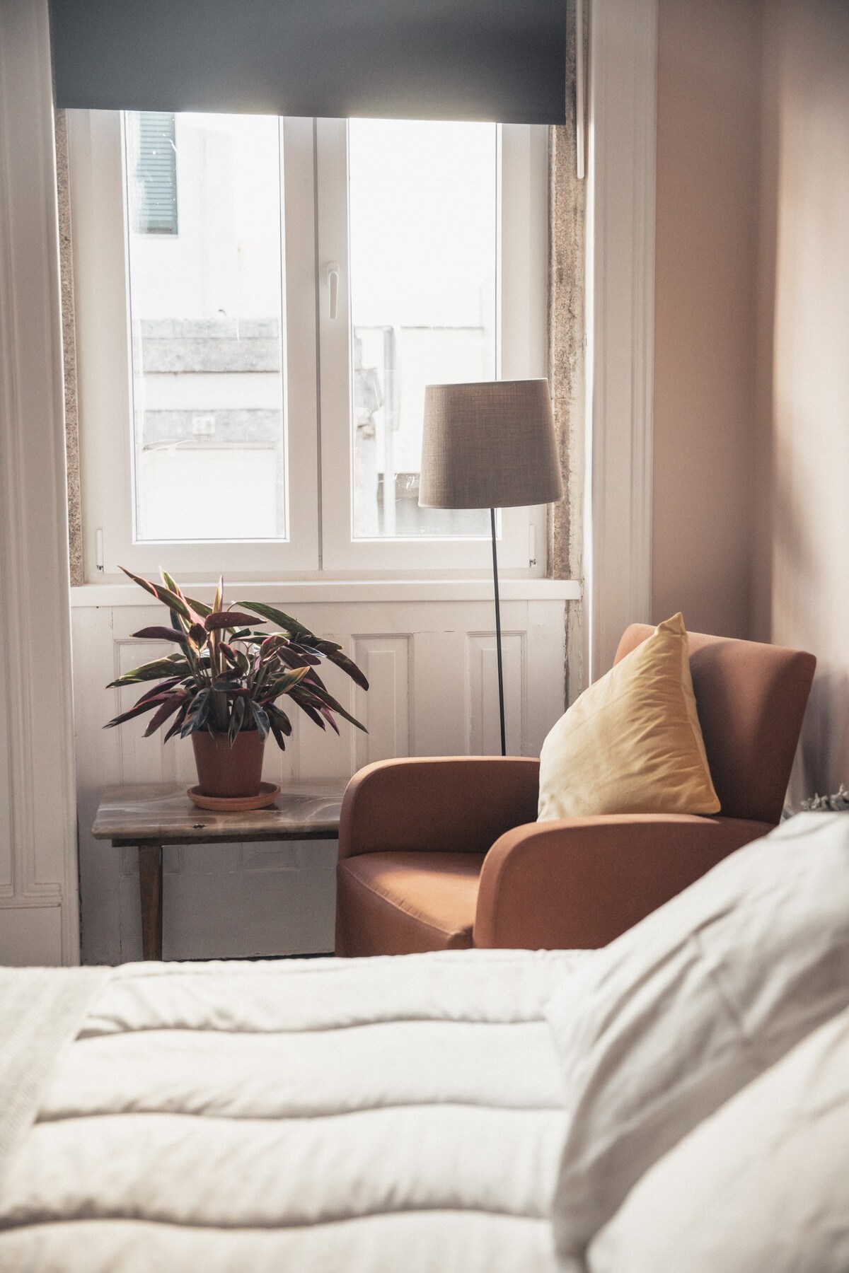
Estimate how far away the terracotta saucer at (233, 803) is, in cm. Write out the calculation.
Opposite edges: (189, 798), (280, 791)
Real size ≈ 21.9 cm
Apparent size = √((280 - 189)² + (798 - 791)²) = 91 px
Focal length ≈ 1090 px
Depth = focal length × real size / apparent size = 1090 × 21.9 / 91 = 262.3 cm
